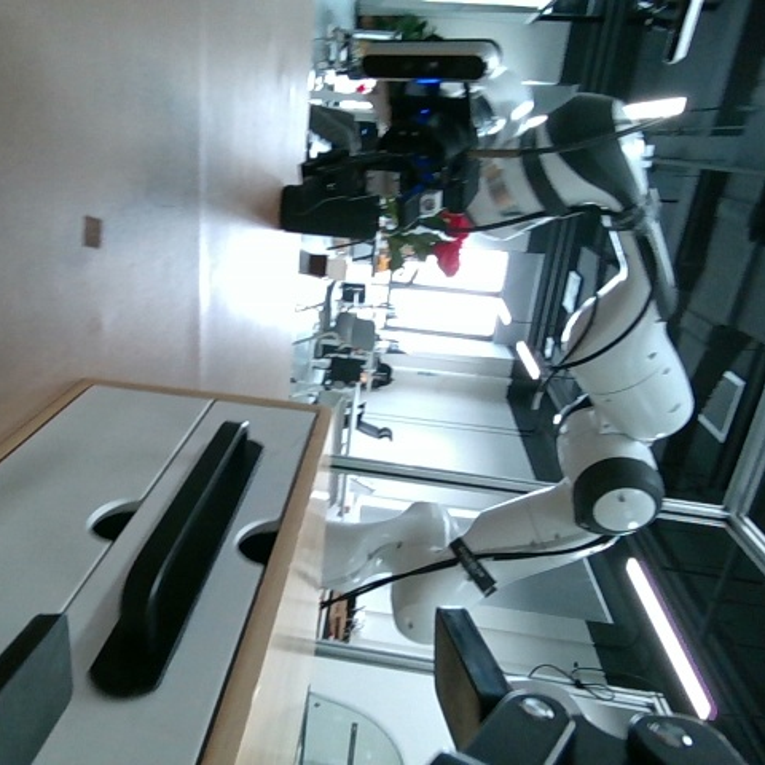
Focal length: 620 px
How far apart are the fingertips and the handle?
~14.2cm
